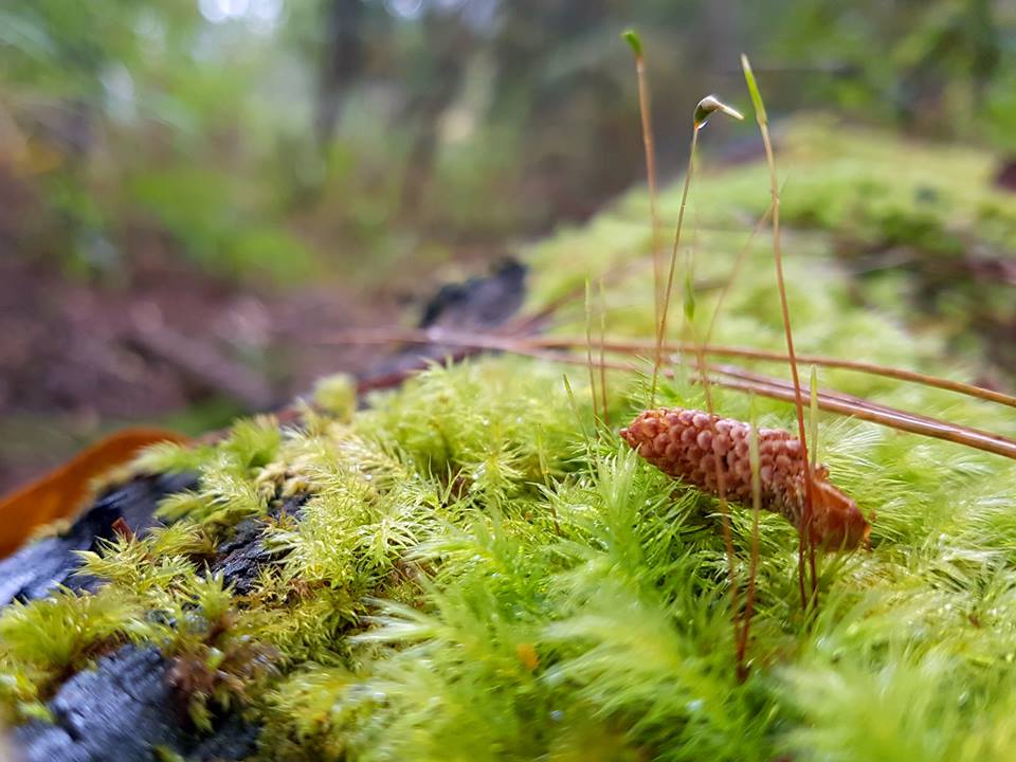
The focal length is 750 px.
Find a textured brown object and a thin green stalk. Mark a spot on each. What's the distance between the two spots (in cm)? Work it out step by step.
Textured brown object: pixel (776, 463), depth: about 4.6 cm
Thin green stalk: pixel (787, 328), depth: about 4.6 cm
Gap in the image plane: about 0.8 cm
Depth gap = 4.6 - 4.6 = 0.0 cm
Total distance = sqrt(gap in the image plane^2 + depth gap^2) = sqrt(0.8^2 + 0.0^2) = 0.8 cm
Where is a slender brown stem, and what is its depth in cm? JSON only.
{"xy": [755, 547], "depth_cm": 4.1}
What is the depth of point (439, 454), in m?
0.06
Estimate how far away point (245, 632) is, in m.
0.04
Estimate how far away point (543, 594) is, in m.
0.04
